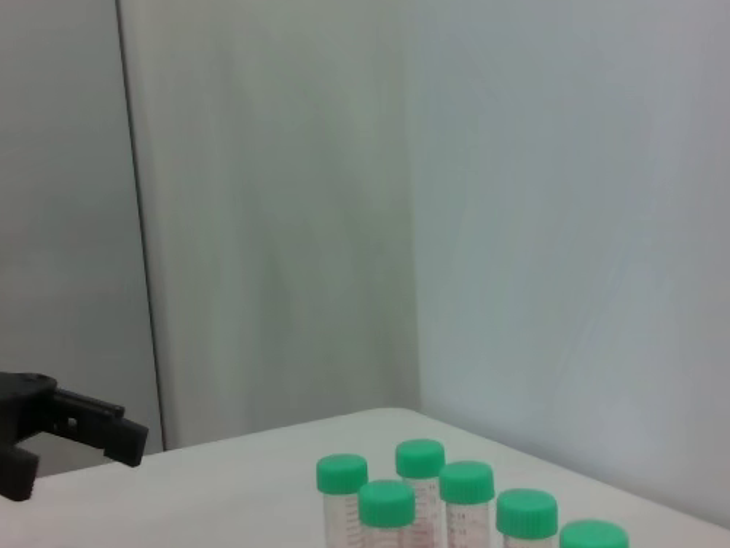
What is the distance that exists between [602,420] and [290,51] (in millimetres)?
676

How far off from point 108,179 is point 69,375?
1.331ft

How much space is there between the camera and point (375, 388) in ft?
3.621

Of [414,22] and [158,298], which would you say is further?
[158,298]

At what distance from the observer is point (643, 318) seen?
0.607m

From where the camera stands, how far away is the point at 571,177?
643mm

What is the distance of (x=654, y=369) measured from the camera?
1.998 feet

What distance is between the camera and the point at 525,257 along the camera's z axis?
0.712m

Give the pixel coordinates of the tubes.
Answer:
[465,512]

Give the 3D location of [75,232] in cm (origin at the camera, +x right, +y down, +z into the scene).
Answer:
(-56.1, -8.0, 171.7)

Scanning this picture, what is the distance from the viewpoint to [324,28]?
1065 millimetres

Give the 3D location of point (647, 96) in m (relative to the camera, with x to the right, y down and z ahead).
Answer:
(0.181, -0.113, 0.569)

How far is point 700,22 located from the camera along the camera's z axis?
1.739ft

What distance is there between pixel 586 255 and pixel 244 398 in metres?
0.895

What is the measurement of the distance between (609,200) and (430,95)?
24.5 cm

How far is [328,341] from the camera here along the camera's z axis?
1175 mm

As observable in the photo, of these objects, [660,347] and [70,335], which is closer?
[660,347]

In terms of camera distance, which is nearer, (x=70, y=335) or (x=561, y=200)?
(x=561, y=200)
